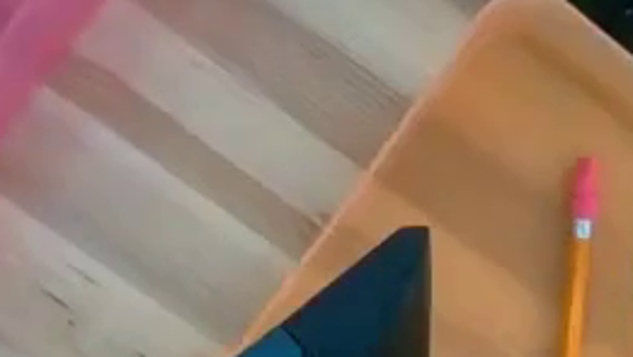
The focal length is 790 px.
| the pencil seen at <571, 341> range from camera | 30.6 centimeters |
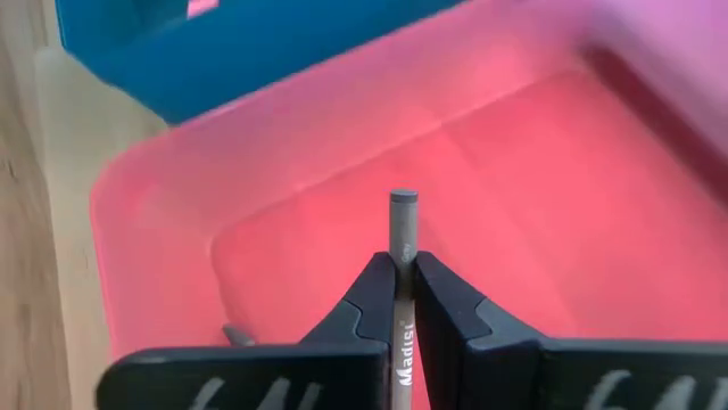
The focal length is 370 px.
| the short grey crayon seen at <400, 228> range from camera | 10.0 centimeters |
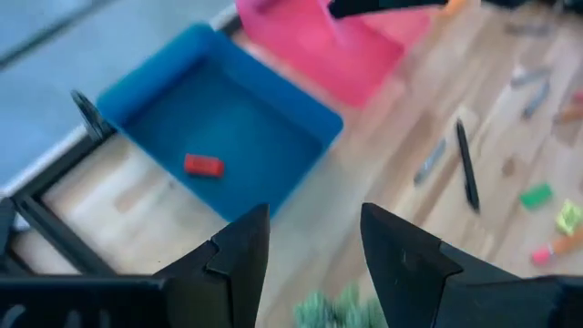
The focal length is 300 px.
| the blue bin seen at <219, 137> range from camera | 41.7 centimeters |
